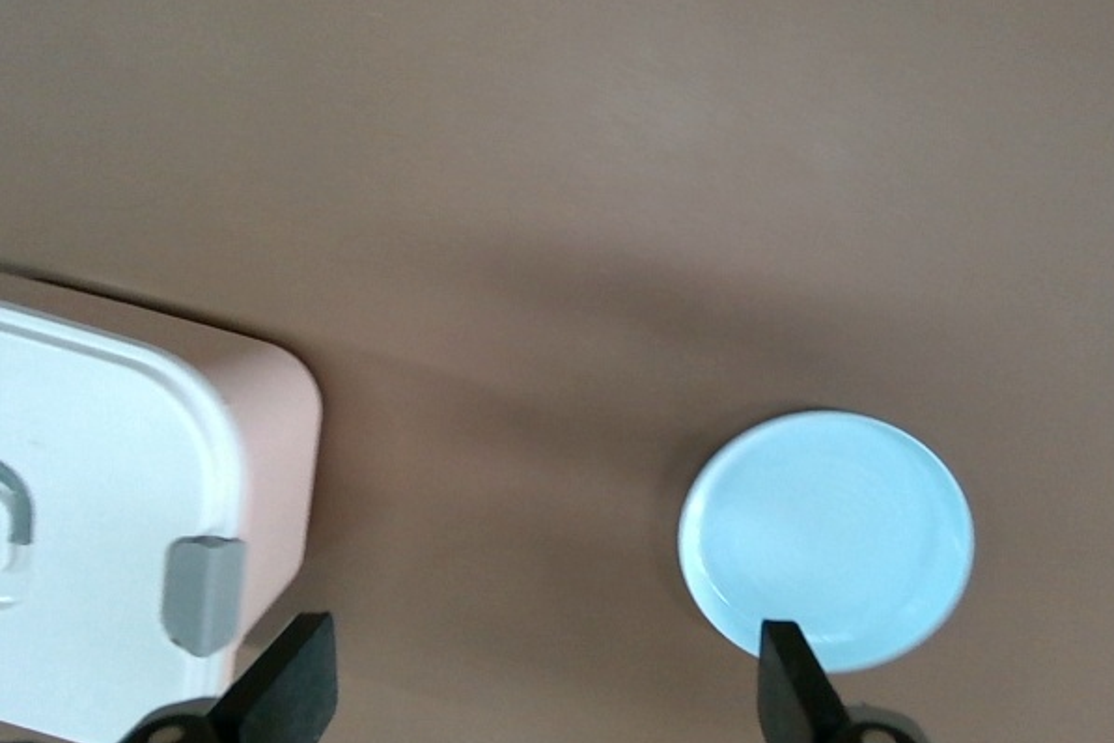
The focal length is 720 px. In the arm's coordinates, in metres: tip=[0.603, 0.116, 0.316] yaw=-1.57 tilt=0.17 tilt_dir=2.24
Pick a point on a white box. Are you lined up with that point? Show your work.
White box: pixel (159, 435)
Where the gripper would land: (644, 358)
Offset right in the picture ~ -0.225 m
Offset up in the picture ~ -0.010 m
Picture right, in the arm's axes = (cos(yaw), sin(yaw)) = (cos(-1.57), sin(-1.57)) = (0.001, -1.000)
Picture up, in the arm's axes = (-sin(yaw), cos(yaw)) = (1.000, 0.001)
Move = offset right * picture right + offset up * picture up = -0.225 * (0.001, -1.000) + (-0.010) * (1.000, 0.001) = (-0.010, 0.225) m
Goal = tip + move = (0.603, 0.116) + (-0.010, 0.225) = (0.593, 0.341) m
Length of the move = sqrt((-0.010)**2 + 0.225**2) = 0.225 m
Lined up (within 0.02 m)? 0.225 >= 0.02, so no
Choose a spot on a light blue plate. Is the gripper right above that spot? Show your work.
Light blue plate: pixel (827, 523)
Where the gripper would land: (644, 358)
Offset right in the picture ~ 0.122 m
Offset up in the picture ~ -0.110 m
Picture right, in the arm's axes = (cos(yaw), sin(yaw)) = (cos(-1.57), sin(-1.57)) = (0.001, -1.000)
Picture up, in the arm's axes = (-sin(yaw), cos(yaw)) = (1.000, 0.001)
Move = offset right * picture right + offset up * picture up = 0.122 * (0.001, -1.000) + (-0.110) * (1.000, 0.001) = (-0.110, -0.122) m
Goal = tip + move = (0.603, 0.116) + (-0.110, -0.122) = (0.493, -0.006) m
Length of the move = sqrt((-0.110)**2 + (-0.122)**2) = 0.164 m
Lined up (within 0.02 m)? 0.164 >= 0.02, so no
